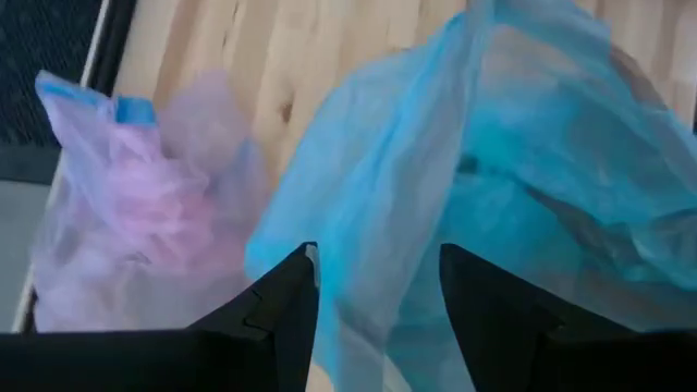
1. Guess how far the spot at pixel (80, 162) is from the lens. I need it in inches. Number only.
12.6
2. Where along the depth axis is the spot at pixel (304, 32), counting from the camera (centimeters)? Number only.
44.9
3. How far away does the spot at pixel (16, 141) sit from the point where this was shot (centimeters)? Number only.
62.2
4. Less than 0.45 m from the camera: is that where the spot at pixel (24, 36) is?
No
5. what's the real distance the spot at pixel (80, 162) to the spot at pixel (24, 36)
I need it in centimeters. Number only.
54.1
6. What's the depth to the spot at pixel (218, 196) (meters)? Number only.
0.338
